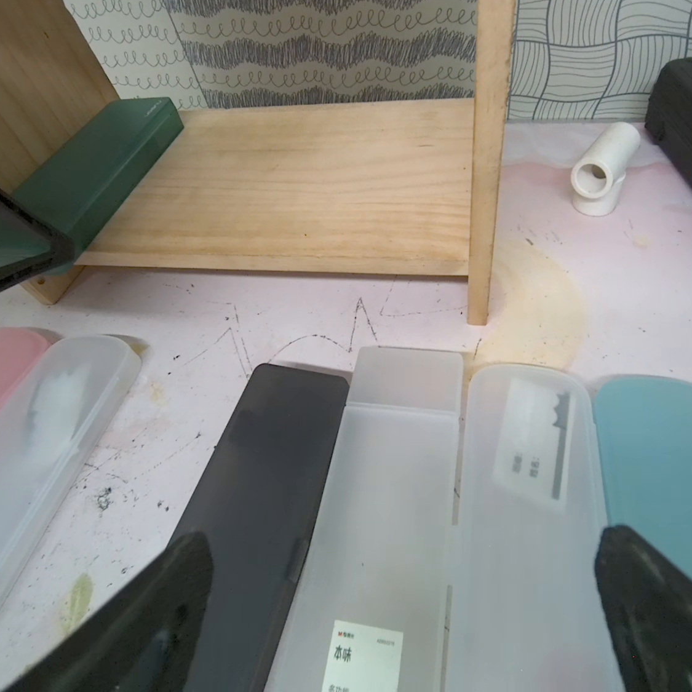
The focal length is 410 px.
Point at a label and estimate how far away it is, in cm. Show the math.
Location: (362, 649)
Endpoints: (328, 655), (400, 664)
Size in the image = sqrt((400 - 328)^2 + (664 - 655)^2) = 73 px
True size ≈ 3.2 cm
Depth = focal length * true size / size in the image = 410 * 3.2 / 73 = 18.0 cm
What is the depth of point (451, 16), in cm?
45.2
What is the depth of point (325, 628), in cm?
19.0
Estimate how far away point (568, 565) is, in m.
0.203
